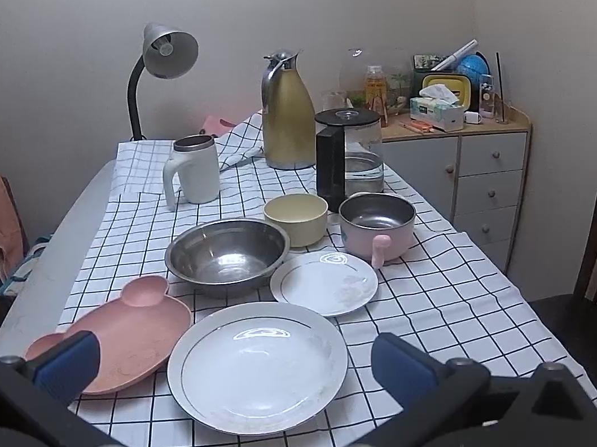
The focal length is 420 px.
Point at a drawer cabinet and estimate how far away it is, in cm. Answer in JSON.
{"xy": [466, 181], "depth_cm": 116.9}
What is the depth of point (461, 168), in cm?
115.0
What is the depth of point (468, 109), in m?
1.224
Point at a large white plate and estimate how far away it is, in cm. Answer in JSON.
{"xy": [258, 364], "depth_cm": 48.4}
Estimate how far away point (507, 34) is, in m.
1.081
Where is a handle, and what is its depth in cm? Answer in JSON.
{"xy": [380, 252], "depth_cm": 57.7}
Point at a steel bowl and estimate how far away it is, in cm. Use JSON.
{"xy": [227, 255], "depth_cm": 69.4}
